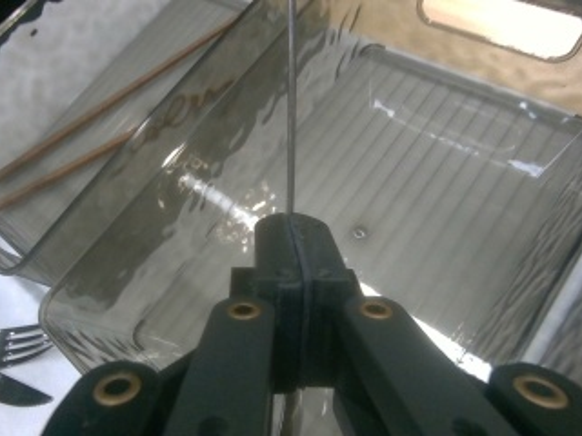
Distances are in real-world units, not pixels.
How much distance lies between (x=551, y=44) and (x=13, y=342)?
0.35 m

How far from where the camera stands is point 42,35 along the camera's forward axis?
0.859ft

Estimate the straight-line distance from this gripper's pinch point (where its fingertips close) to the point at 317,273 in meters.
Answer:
0.03

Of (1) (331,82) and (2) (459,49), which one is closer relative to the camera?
(2) (459,49)

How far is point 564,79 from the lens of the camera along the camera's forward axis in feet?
0.76

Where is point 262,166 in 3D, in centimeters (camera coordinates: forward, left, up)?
(25.3, 1.9, 3.3)

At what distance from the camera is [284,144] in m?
0.26

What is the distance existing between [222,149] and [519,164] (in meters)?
0.17

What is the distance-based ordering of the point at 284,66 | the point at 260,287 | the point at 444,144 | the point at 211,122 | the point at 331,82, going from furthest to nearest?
the point at 331,82
the point at 444,144
the point at 284,66
the point at 211,122
the point at 260,287

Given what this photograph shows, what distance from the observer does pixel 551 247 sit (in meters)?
0.21

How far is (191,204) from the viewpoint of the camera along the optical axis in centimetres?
21.2

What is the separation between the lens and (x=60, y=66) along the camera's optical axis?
11.19 inches

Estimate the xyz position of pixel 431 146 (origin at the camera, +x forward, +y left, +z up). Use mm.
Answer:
(248, -84, 43)

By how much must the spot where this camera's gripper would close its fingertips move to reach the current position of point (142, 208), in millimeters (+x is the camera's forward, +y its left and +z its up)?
(64, 66, 11)

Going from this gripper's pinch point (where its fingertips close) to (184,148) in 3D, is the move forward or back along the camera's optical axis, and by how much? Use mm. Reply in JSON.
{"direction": "forward", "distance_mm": 68}

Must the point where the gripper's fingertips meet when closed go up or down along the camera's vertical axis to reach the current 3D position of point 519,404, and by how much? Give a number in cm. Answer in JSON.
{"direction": "down", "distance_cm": 1.8}

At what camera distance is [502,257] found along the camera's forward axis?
0.711ft

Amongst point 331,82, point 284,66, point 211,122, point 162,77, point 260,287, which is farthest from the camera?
point 162,77

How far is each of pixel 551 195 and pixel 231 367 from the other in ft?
0.75

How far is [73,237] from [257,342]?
0.15 meters

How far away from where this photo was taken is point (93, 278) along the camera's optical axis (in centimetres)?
17.2

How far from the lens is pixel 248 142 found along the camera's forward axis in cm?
23.3

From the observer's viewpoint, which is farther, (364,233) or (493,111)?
(493,111)

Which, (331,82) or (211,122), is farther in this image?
(331,82)

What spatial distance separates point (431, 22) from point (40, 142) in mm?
285

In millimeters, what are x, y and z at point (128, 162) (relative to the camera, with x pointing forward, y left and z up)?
(186, 79, 27)

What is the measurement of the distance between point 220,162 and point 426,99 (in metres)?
0.14
